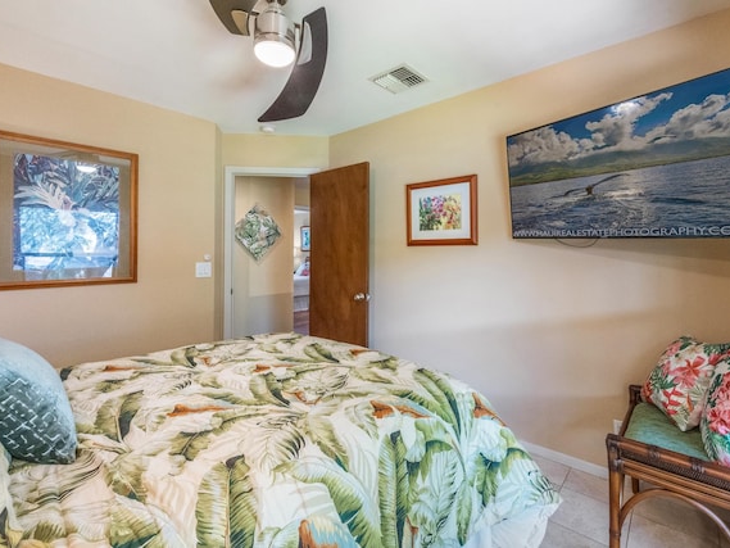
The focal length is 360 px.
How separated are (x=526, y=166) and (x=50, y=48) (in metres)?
2.76

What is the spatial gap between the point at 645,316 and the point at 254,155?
3.21m

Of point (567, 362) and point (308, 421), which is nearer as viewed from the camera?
point (308, 421)

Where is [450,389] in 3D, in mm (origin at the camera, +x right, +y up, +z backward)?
(340, -455, -1405)

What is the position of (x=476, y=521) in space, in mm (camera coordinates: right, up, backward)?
(403, -892, -1281)

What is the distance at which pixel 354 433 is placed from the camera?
1039 mm

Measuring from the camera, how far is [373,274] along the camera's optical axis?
3.16 m

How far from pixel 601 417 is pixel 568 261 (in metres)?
0.91

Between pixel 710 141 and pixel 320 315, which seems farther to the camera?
pixel 320 315

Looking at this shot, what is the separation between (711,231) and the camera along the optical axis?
143 centimetres

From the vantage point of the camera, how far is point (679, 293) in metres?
1.75

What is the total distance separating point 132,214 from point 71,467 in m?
2.20

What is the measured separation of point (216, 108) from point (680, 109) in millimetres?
2892

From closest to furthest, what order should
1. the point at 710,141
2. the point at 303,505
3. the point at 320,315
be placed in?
1. the point at 303,505
2. the point at 710,141
3. the point at 320,315

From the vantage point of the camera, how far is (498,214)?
2.39 m

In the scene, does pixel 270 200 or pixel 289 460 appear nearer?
pixel 289 460

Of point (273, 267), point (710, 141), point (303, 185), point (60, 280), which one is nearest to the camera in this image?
point (710, 141)

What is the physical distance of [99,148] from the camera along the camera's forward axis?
8.39 ft

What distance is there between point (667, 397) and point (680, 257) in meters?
0.71

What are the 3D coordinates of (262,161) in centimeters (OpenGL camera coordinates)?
(-94, 104, -337)

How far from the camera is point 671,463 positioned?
127cm

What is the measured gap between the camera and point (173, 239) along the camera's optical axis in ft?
9.69

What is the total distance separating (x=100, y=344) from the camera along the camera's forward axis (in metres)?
2.62
